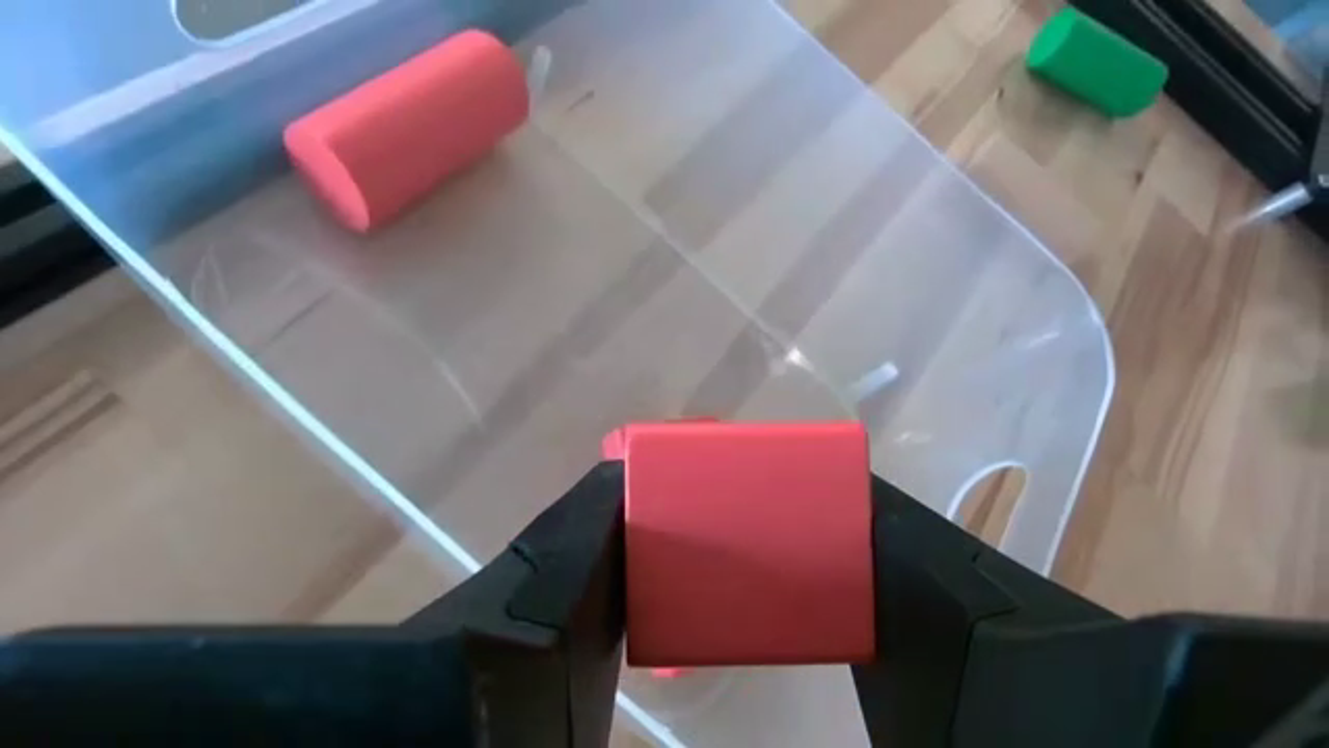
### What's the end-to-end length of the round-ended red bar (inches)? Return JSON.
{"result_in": 2.6}

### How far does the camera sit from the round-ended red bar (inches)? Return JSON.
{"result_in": 6.8}

